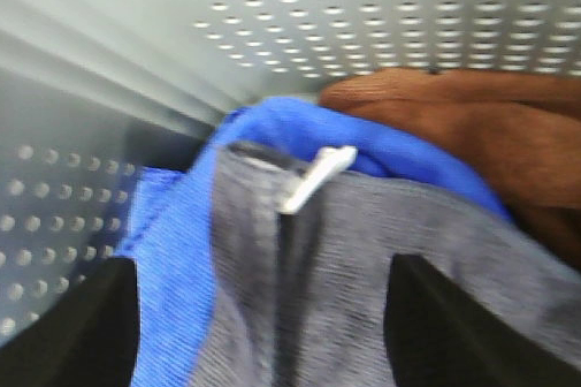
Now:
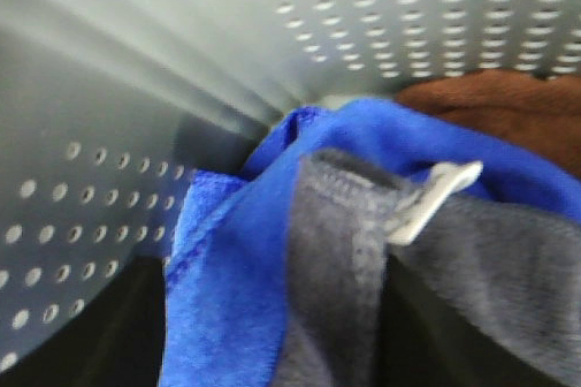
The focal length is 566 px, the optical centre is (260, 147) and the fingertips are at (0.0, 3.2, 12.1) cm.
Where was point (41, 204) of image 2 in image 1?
[0, 198]
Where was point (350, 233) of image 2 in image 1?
[250, 207]
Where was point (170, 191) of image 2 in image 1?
[121, 186]
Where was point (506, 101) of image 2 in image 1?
[404, 94]
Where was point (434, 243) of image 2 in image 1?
[331, 214]
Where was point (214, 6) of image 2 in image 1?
[140, 25]
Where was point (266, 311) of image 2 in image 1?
[197, 280]
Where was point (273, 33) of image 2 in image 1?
[198, 46]
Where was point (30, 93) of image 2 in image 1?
out of view
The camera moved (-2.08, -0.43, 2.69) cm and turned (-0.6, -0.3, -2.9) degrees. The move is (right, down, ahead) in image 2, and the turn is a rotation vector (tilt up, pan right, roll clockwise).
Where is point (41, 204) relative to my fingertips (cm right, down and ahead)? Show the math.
Match in image 1: (0, 198)
Lens distortion: small
Corrected for the turn = (0, 198) rotated by (0.6, 0.3, 2.9) degrees = (2, 179)
Disparity in x = 2 - 41 = -39 px
Pixels from centre = 2 - 260 = -258 px
Depth = (focal length · move right - pixels from centre · move ahead) / disparity = (566 · (-2.08) - (-258) · 2.69) / (-39) = (-1177.28 - (-694.02)) / (-39) = -483.26 / (-39) = 12.4 cm
Right of the camera = (x - centre x) · depth / focal length = (41 - 260) · 12.4 / 566 = -4.8 cm
Down from the camera = (y - centre y) · depth / focal length = (204 - 147) · 12.4 / 566 = 1.2 cm
From the fingertips = (right, down, depth) - fingertips = (-4.8, 1.2, 12.4) - (0.0, 3.2, 12.1) = (-4.8, -2.0, 0.3) cm
Between the fingers? maybe
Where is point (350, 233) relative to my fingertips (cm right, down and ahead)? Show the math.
Match in image 1: (250, 207)
Lens distortion: small
Corrected for the turn = (250, 207) rotated by (0.6, 0.3, 2.9) degrees = (250, 201)
Disparity in x = 250 - 350 = -100 px
Pixels from centre = 250 - 260 = -10 px
Depth = (focal length · move right - pixels from centre · move ahead) / disparity = (566 · (-2.08) - (-10) · 2.69) / (-100) = (-1177.28 - (-26.9)) / (-100) = -1150.38 / (-100) = 11.5 cm
Right of the camera = (x - centre x) · depth / focal length = (350 - 260) · 11.5 / 566 = 1.8 cm
Down from the camera = (y - centre y) · depth / focal length = (233 - 147) · 11.5 / 566 = 1.7 cm
From the fingertips = (right, down, depth) - fingertips = (1.8, 1.7, 11.5) - (0.0, 3.2, 12.1) = (1.8, -1.5, -0.6) cm
Between the fingers? maybe
